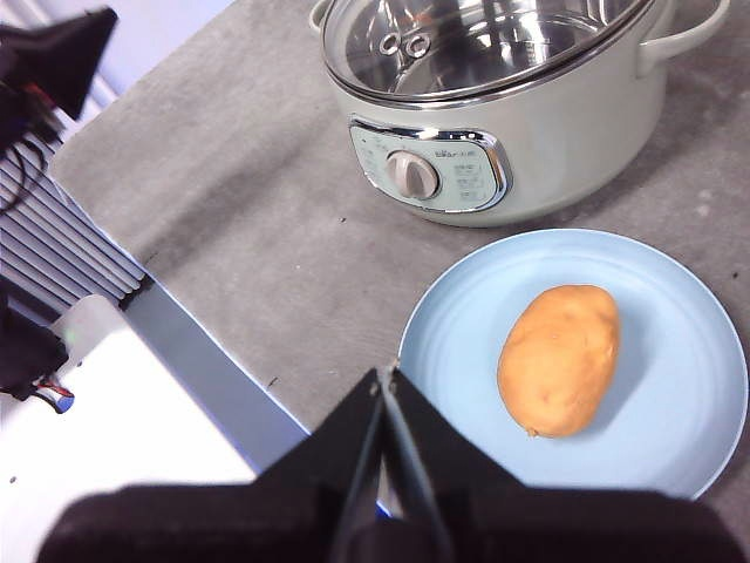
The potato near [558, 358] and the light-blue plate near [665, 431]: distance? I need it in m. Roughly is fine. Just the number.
0.08
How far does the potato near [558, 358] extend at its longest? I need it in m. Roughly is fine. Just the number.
0.09
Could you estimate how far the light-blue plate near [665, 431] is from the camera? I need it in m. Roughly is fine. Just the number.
0.30
